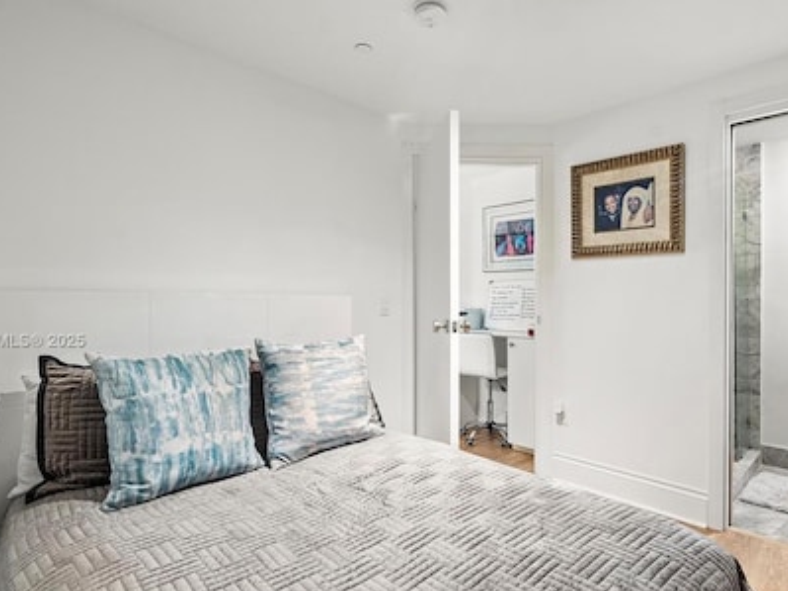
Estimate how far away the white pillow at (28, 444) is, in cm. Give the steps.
Edges: (35, 375), (21, 495)
True size ~ 37.2 cm
Size in pixels = sqrt((35 - 21)**2 + (495 - 375)**2) = 121 px
Focal length ~ 520 px
Depth = focal length * true size / size in pixels = 520 * 37.2 / 121 = 159.9 cm
